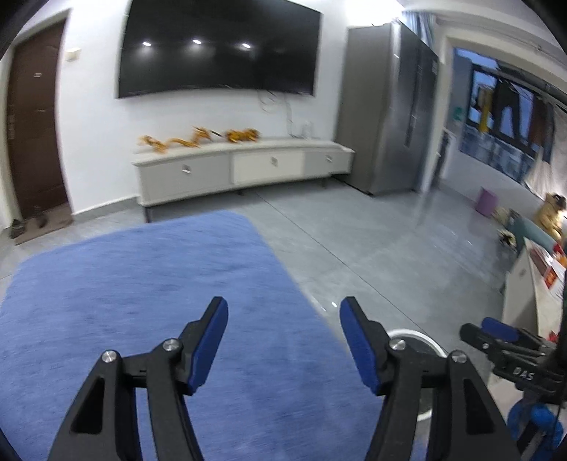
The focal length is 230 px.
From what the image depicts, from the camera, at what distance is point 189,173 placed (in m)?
1.31

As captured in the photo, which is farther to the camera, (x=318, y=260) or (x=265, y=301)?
(x=318, y=260)

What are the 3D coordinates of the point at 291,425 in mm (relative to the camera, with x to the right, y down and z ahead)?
(7, 179, 150)

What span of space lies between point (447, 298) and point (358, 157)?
59.67 inches

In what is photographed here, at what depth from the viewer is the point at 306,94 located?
169.5cm

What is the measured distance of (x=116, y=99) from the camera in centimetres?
98.7

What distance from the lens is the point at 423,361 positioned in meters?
0.06

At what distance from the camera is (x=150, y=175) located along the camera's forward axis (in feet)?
3.78

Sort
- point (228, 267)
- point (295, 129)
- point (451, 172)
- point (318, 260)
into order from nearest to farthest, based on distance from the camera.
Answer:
point (228, 267) < point (318, 260) < point (295, 129) < point (451, 172)

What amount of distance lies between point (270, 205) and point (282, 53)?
1.25 metres

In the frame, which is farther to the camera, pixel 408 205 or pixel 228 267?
pixel 408 205

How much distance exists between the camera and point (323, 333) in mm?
247

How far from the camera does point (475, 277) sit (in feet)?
3.64

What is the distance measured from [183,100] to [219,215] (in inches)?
52.10

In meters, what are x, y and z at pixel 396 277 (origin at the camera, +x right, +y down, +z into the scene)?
(0.601, 0.242, 1.074)

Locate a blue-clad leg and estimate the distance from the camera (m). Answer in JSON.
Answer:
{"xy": [148, 306], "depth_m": 0.248}

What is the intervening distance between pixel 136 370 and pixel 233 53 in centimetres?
177.0

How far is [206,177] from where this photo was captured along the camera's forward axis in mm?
1395
